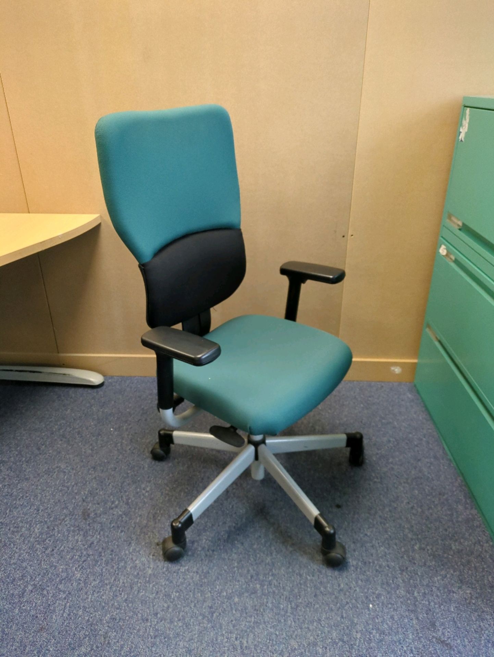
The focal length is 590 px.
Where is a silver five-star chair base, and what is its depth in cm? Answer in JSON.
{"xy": [258, 466], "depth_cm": 181.2}
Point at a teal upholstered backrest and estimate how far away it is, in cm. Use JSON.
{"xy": [168, 175], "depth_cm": 149.8}
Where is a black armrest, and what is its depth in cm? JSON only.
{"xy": [178, 351], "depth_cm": 128.9}
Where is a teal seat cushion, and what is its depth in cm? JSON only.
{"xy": [264, 372], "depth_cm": 152.2}
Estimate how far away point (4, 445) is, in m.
2.038
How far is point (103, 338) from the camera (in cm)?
236.4
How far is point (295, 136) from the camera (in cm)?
196.7
